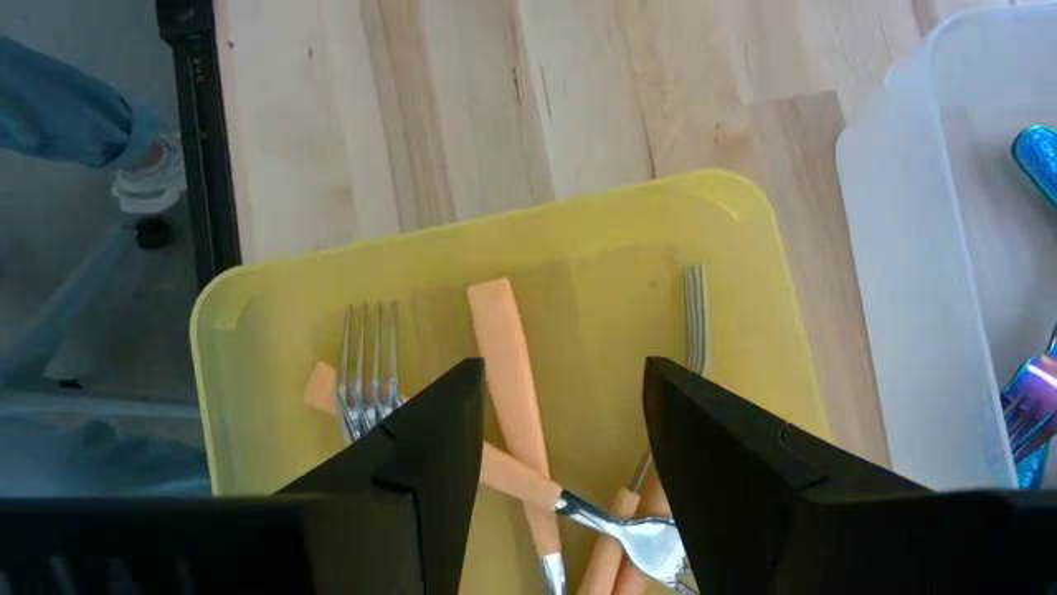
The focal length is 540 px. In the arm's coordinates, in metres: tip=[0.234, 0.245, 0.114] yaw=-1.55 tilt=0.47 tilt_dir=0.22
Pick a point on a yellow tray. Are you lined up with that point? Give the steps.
Yellow tray: pixel (752, 283)
Where the gripper would land: (579, 367)
Offset right in the image ≈ 0.063 m
Offset up in the image ≈ 0.032 m
Image right, in the arm's axes = (cos(yaw), sin(yaw)) = (cos(-1.55), sin(-1.55)) = (0.021, -1.000)
Image up, in the arm's axes = (-sin(yaw), cos(yaw)) = (1.000, 0.021)
Move = offset right * image right + offset up * image up = 0.063 * (0.021, -1.000) + 0.032 * (1.000, 0.021) = (0.033, -0.062) m
Goal = tip + move = (0.234, 0.245) + (0.033, -0.062) = (0.267, 0.183) m
Distance to move = sqrt(0.033^2 + (-0.062)^2) = 0.070 m
Lined up (within 0.02 m)? 0.070 >= 0.02, so no
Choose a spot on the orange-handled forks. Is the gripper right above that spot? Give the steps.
Orange-handled forks: pixel (506, 380)
Where the gripper would land: (579, 367)
Offset right in the image ≈ -0.028 m
Offset up in the image ≈ -0.004 m
Image right, in the arm's axes = (cos(yaw), sin(yaw)) = (cos(-1.55), sin(-1.55)) = (0.021, -1.000)
Image up, in the arm's axes = (-sin(yaw), cos(yaw)) = (1.000, 0.021)
Move = offset right * image right + offset up * image up = -0.028 * (0.021, -1.000) + (-0.004) * (1.000, 0.021) = (-0.005, 0.028) m
Goal = tip + move = (0.234, 0.245) + (-0.005, 0.028) = (0.229, 0.273) m
Distance to move = sqrt((-0.005)^2 + 0.028^2) = 0.028 m
Lined up (within 0.02 m)? 0.028 >= 0.02, so no
